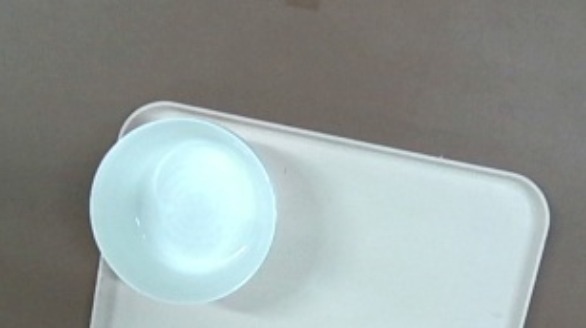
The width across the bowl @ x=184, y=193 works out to 118mm.
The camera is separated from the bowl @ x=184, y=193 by 510mm.
